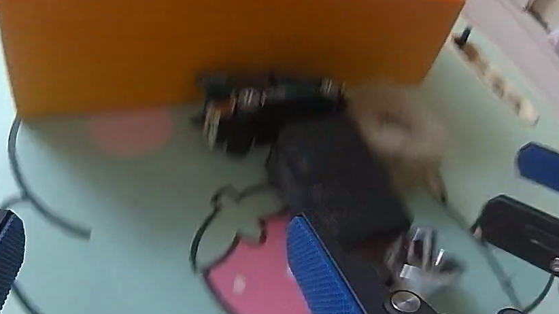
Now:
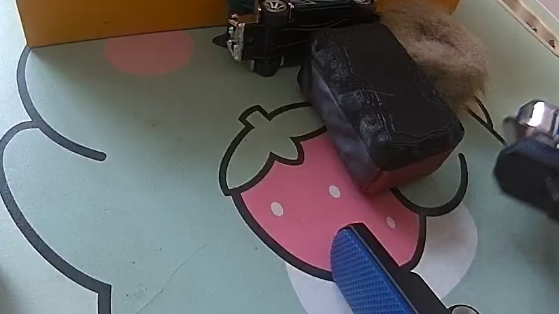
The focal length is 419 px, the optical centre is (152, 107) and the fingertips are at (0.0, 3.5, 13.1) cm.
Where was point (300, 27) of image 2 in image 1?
[271, 116]
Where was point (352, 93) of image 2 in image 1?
[313, 186]
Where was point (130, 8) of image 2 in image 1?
[114, 89]
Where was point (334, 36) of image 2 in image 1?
[301, 130]
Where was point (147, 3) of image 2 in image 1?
[130, 85]
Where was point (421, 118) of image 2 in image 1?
[372, 211]
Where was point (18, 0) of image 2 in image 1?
[11, 75]
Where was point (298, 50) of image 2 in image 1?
[269, 133]
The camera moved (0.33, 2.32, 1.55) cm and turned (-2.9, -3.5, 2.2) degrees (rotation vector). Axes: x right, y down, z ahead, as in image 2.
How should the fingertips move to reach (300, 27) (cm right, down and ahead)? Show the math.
In image 1: (271, 116)
Lens distortion: small
Without the rotation = (271, 116) rotated by (2.9, 3.5, -2.2) degrees = (299, 90)
Parallax in y = 90 − 27 = 63 px
Pixels from centre = 90 − 107 = -17 px
Depth = (focal length × move down − pixels from centre × move ahead) / parallax = (419 × 2.32 − (-17) × 1.55) / 63 = (972.08 − (-26.35)) / 63 = 998.43 / 63 = 15.8 cm
Right of the camera ≈ 5.9 cm
Down from the camera ≈ -3.2 cm
Offset = (right, down, depth) − fingertips = (5.9, -3.2, 15.8) − (0.0, 3.5, 13.1) = (5.9, -6.7, 2.7) cm
If I closed now, would that point be between the fingertips? no
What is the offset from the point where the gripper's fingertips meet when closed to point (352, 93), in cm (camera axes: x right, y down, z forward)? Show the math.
In image 1: (313, 186)
Lens distortion: too large to triangulate
Depth by eye ≈ 12.0 cm
Right of the camera ≈ 6.2 cm
Down from the camera ≈ -0.5 cm
Offset = (right, down, depth) − fingertips = (6.2, -0.5, 12.0) − (0.0, 3.5, 13.1) = (6.2, -4.0, -1.1) cm
If I closed now, would that point be between the fingertips? no
